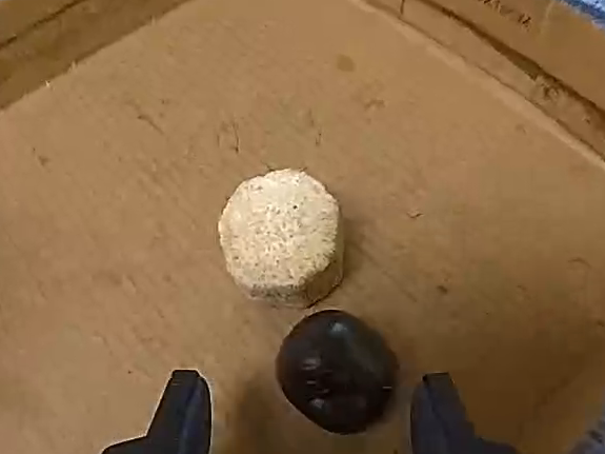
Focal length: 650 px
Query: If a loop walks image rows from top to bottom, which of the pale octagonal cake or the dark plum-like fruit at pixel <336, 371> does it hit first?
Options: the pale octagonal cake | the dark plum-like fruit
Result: the pale octagonal cake
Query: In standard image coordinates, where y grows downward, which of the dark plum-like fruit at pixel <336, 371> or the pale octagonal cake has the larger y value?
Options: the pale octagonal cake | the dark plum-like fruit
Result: the dark plum-like fruit
